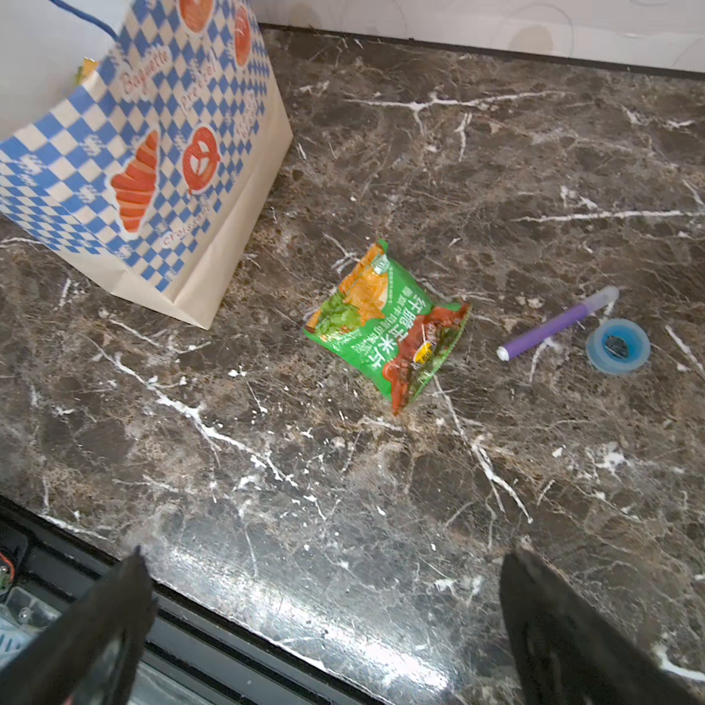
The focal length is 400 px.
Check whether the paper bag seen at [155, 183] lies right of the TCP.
Nope
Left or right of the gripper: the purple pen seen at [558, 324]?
right
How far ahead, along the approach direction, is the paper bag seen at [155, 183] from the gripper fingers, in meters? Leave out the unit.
0.267
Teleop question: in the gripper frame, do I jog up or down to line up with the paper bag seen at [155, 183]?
up
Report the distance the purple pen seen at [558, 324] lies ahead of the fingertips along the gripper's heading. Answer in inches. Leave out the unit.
12.2
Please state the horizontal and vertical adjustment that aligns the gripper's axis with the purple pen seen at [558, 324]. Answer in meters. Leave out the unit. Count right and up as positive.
(0.233, -0.070)
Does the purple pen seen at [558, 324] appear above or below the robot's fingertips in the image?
Above
